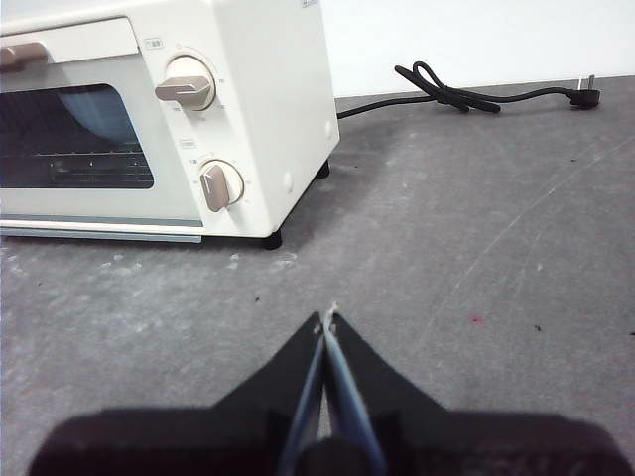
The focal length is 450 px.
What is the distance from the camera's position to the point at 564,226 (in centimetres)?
36.3

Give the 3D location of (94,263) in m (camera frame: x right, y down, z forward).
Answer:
(-0.218, 0.026, 0.425)

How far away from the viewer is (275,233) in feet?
1.291

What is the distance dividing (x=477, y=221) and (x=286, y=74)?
0.205 meters

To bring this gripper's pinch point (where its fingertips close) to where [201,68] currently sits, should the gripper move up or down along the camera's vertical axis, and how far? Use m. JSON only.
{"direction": "up", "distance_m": 0.136}

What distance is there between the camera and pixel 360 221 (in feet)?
1.372

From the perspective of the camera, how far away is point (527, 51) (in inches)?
25.85

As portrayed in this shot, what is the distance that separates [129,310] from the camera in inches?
13.99

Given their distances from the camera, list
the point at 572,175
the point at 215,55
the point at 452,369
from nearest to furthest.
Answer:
the point at 452,369 < the point at 215,55 < the point at 572,175

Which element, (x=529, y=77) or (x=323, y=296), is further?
(x=529, y=77)

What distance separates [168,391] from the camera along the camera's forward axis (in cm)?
28.0

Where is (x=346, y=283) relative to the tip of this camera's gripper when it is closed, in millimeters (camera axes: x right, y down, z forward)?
(17, 10, 211)

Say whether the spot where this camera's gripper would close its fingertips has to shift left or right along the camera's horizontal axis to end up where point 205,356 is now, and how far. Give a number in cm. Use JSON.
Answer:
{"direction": "left", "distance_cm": 8.0}

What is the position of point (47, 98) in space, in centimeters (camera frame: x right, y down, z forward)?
(-21.9, -10.8, 35.3)

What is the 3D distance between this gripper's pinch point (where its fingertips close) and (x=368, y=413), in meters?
0.057

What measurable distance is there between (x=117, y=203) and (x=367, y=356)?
1.185 feet

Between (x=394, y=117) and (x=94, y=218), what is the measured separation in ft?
1.369

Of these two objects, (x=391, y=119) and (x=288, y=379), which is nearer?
(x=288, y=379)

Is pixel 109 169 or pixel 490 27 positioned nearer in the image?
pixel 109 169

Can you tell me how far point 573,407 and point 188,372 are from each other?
0.225 meters

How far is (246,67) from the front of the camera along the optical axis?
1.024 feet

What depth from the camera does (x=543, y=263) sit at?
329 millimetres

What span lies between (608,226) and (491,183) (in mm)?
114

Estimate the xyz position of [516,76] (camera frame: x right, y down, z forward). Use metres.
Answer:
(0.289, -0.242, 0.680)

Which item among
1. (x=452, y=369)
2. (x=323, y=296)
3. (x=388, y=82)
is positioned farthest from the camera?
(x=388, y=82)

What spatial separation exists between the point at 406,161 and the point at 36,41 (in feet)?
1.194

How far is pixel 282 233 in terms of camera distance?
16.60 inches
